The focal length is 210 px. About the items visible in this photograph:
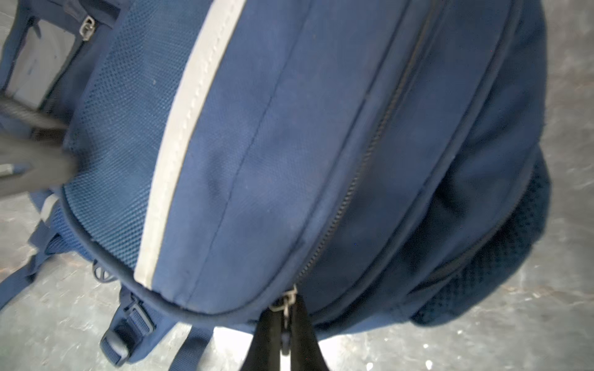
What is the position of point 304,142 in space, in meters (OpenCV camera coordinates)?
(0.006, -0.014, 0.070)

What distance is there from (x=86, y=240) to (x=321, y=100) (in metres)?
0.119

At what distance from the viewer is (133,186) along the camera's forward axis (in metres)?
0.097

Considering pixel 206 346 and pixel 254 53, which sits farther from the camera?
pixel 206 346

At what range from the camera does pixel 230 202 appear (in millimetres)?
76

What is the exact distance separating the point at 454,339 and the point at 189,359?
254mm

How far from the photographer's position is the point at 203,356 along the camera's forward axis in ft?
0.714

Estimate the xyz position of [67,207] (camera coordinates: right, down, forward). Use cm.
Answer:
(-10.1, 1.0, 9.6)

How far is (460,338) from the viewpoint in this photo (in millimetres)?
182

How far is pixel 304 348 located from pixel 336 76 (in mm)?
79

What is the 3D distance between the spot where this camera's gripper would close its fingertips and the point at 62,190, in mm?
115

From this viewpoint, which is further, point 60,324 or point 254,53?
point 60,324

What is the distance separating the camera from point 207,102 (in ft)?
0.240

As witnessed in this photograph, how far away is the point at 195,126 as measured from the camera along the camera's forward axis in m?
0.074

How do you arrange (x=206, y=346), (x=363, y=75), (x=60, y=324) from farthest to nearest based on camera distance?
(x=60, y=324), (x=206, y=346), (x=363, y=75)

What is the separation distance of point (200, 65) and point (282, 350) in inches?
3.71

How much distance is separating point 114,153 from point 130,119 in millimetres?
17

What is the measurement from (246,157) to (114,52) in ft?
0.310

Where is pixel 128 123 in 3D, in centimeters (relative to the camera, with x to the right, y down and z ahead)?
(-7.5, -2.8, 10.0)

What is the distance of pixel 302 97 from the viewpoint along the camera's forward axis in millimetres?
69

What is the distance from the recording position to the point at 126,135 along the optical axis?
0.099m

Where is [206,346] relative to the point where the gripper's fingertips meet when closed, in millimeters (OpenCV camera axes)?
(-82, 107, 122)

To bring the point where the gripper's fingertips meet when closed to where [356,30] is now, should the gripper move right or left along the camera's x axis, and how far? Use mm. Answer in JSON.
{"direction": "right", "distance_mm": 23}

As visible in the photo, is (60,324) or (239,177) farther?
(60,324)

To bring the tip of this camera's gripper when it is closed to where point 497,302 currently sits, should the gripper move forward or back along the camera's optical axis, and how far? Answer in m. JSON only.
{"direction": "forward", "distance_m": 0.084}

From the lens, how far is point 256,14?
2.77 inches

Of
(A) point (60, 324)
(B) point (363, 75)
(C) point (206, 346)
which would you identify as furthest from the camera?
(A) point (60, 324)
